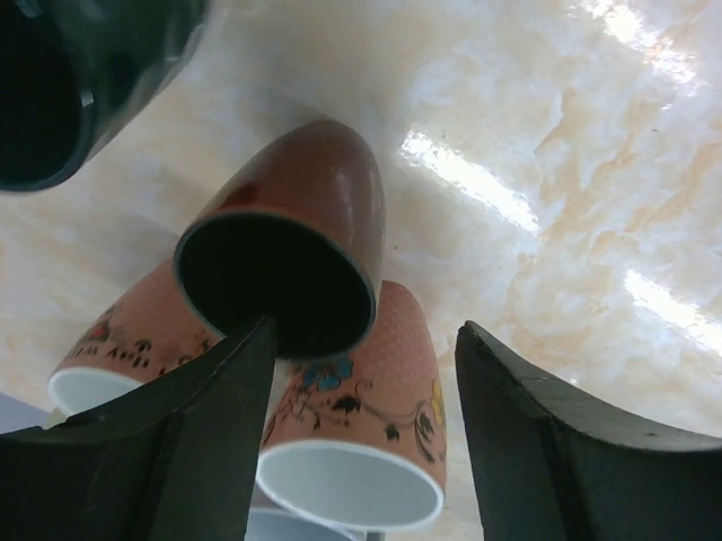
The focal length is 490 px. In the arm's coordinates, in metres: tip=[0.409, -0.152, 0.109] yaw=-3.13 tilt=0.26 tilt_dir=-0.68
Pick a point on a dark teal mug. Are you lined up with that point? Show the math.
Dark teal mug: at (19, 79)
Where the gripper would land: (367, 312)
Error right in the image ≈ -0.134 m
Error up in the image ≈ 0.053 m
Image right, in the arm's axes = (cos(yaw), sin(yaw)) = (cos(-3.13), sin(-3.13)) = (-1.000, -0.012)
Image up, in the arm's axes = (-sin(yaw), cos(yaw)) = (0.012, -1.000)
Move = error right * image right + error up * image up = -0.134 * (-1.000, -0.012) + 0.053 * (0.012, -1.000) = (0.135, -0.051) m
New position = tip + move = (0.409, -0.152) + (0.135, -0.051) = (0.544, -0.203) m
Distance to move = sqrt(0.135^2 + (-0.051)^2) = 0.144 m
Lined up (within 0.02 m)? 0.144 >= 0.02, so no
